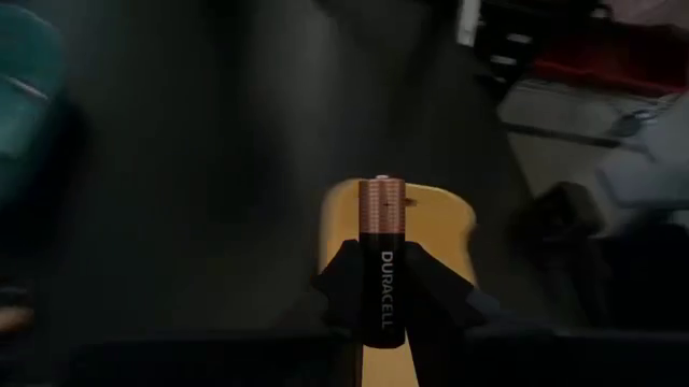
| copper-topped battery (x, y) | (384, 258) |
